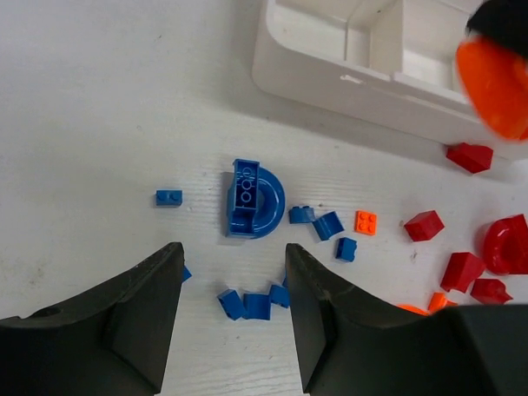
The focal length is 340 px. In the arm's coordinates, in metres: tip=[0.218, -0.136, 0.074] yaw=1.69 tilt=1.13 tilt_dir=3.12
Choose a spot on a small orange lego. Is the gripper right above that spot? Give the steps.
Small orange lego: pixel (366, 221)
Spot straight below the gripper: (210, 262)
Gap right in the image ≈ 0.117 m
Gap up in the image ≈ 0.032 m
Image right, in the arm's axes = (cos(yaw), sin(yaw)) = (cos(1.69), sin(1.69)) = (-0.119, 0.993)
Image up, in the arm's axes = (-sin(yaw), cos(yaw)) = (-0.993, -0.119)
Move = gap right · image right + gap up · image up = 0.117 · (-0.119, 0.993) + 0.032 · (-0.993, -0.119) = (-0.046, 0.112) m
Goal = tip + move = (0.218, -0.136) + (-0.046, 0.112) = (0.172, -0.024) m
Distance to move = √((-0.046)² + 0.112²) = 0.121 m
Lined up (within 0.02 m)? 0.121 ≥ 0.02, so no
